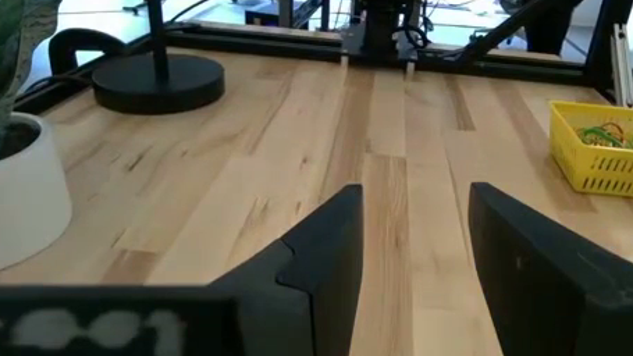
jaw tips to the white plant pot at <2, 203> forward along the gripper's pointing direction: 0.149 m
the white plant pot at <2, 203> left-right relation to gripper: left
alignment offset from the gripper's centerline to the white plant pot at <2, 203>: left 0.248 m and down 0.086 m
